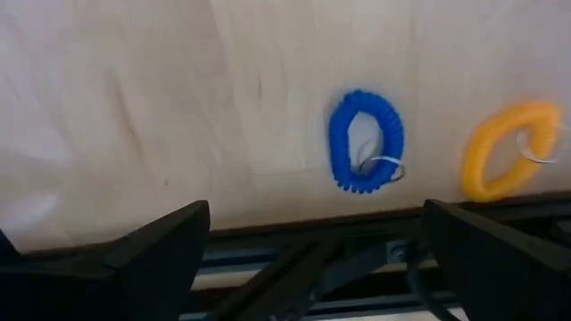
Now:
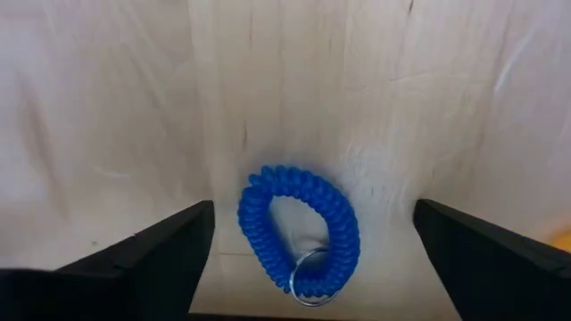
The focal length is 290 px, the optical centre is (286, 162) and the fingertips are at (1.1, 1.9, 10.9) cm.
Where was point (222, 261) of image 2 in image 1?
[255, 181]
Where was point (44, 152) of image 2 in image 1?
[127, 121]
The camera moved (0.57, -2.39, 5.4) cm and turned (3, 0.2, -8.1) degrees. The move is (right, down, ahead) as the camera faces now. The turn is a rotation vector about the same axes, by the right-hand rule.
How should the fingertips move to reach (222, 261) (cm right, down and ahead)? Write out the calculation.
Same point in image 1: (255, 181)
Lens distortion: small
With the camera's turn undone = (255, 181) rotated by (-3, -0.2, 8.1) degrees = (250, 192)
Shift in y = 192 - 261 = -69 px
Pixels from centre = 192 - 162 = 30 px
Depth = (focal length * move down - pixels from centre * move ahead) / shift = (290 * (-2.39) - 30 * 5.4) / (-69) = (-693.1 - 162) / (-69) = -855.1 / (-69) = 12.4 cm
Right of the camera = (x - centre x) * depth / focal length = (222 - 286) * 12.4 / 290 = -2.7 cm
Down from the camera = (y - centre y) * depth / focal length = (261 - 162) * 12.4 / 290 = 4.2 cm
Offset = (right, down, depth) - fingertips = (-2.7, 4.2, 12.4) - (1.1, 1.9, 10.9) = (-3.8, 2.3, 1.5) cm
Between the fingers? no
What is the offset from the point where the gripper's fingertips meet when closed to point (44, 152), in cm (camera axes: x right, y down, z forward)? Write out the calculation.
Same point in image 1: (127, 121)
Lens distortion: small
With the camera's turn undone = (127, 121) rotated by (-3, -0.2, 8.1) degrees = (133, 114)
Shift in x = 133 - 44 = 89 px
Pixels from centre = 133 - 286 = -153 px
Depth = (focal length * move right - pixels from centre * move ahead) / shift = (290 * 0.57 - (-153) * 5.4) / 89 = (165.3 - (-826.2)) / 89 = 991.5 / 89 = 11.1 cm
Right of the camera = (x - centre x) * depth / focal length = (44 - 286) * 11.1 / 290 = -9.3 cm
Down from the camera = (y - centre y) * depth / focal length = (152 - 162) * 11.1 / 290 = -0.4 cm
Offset = (right, down, depth) - fingertips = (-9.3, -0.4, 11.1) - (1.1, 1.9, 10.9) = (-10.4, -2.3, 0.2) cm
Between the fingers? no
